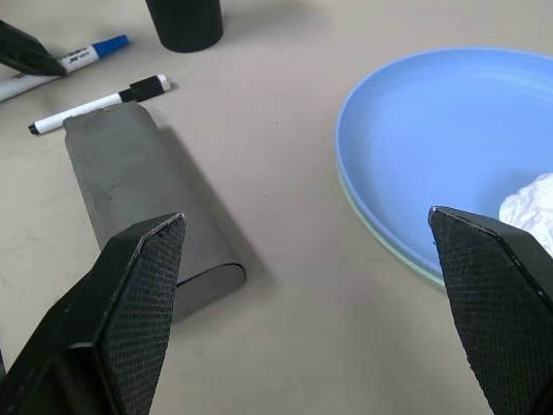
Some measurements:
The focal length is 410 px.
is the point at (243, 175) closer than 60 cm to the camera yep
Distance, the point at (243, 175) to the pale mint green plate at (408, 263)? 12.2 cm or so.
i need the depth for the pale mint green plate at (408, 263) About 20.7 cm.
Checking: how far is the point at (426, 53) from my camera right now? Maybe 30.0 cm.
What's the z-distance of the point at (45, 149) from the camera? Approximately 30.9 cm.
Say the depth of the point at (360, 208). About 21.0 cm from the camera.
